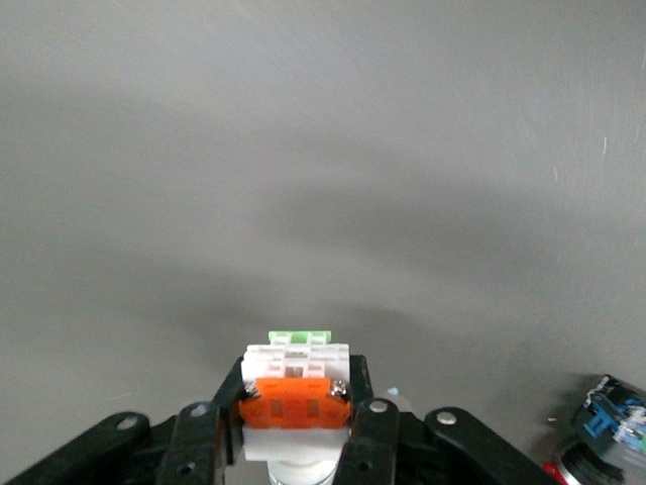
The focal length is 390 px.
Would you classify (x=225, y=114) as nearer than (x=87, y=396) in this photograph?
Yes

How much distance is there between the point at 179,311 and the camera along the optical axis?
0.721 ft

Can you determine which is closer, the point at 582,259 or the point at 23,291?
the point at 582,259

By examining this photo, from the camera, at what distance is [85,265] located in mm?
213

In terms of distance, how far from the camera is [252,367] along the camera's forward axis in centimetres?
13.5

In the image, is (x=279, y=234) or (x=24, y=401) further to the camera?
(x=24, y=401)

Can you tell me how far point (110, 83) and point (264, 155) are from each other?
0.079m

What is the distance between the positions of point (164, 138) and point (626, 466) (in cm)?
29.0

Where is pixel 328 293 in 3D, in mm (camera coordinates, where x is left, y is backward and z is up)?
(-1, -211, -25)

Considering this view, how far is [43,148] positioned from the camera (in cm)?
19.3

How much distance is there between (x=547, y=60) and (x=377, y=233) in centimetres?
10.8

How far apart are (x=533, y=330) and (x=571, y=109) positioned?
115mm

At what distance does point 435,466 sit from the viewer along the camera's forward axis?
4.10 inches

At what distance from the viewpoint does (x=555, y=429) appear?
0.234 m

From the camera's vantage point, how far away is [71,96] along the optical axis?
0.606 feet

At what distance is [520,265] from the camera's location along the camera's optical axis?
7.94 inches

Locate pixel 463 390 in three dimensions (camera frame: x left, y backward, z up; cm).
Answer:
(-8.0, -22.7, -8.4)

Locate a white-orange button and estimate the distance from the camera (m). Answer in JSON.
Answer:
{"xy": [296, 396], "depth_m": 0.126}
